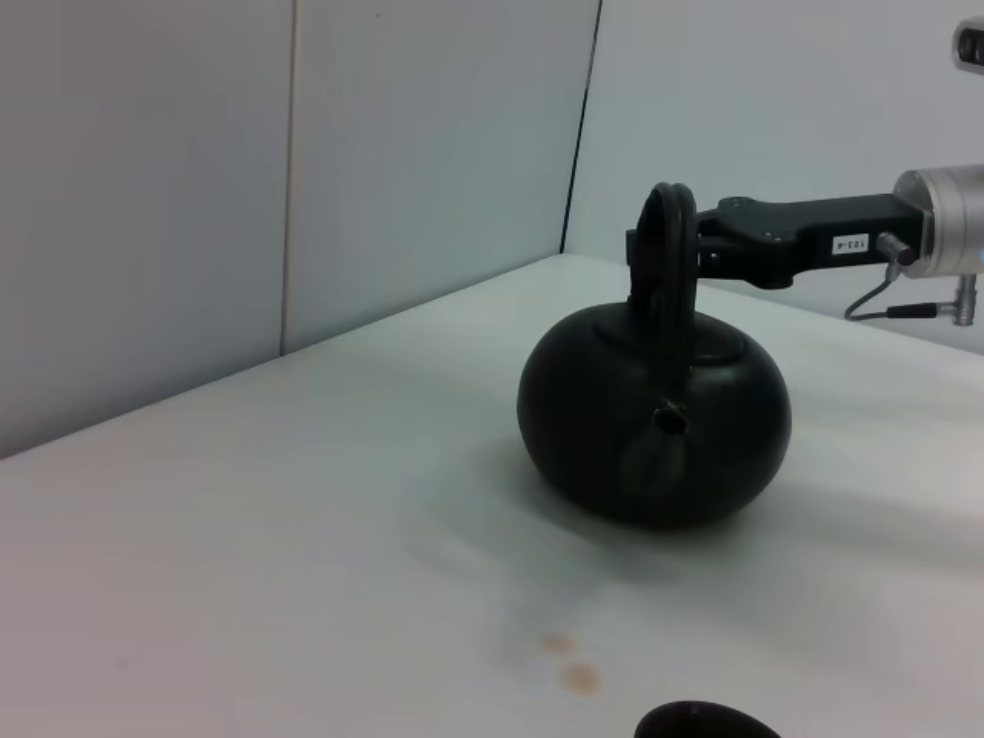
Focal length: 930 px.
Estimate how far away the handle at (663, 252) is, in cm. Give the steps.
Real size ≈ 8.6 cm
Opposite edges: (663, 183), (663, 372)
Size in pixels = 372 - 183 = 189 px
Distance = focal length * real size / size in pixels = 930 * 8.6 / 189 = 42.3 cm
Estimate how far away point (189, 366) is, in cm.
54.3
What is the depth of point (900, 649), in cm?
38.7
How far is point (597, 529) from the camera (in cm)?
44.7
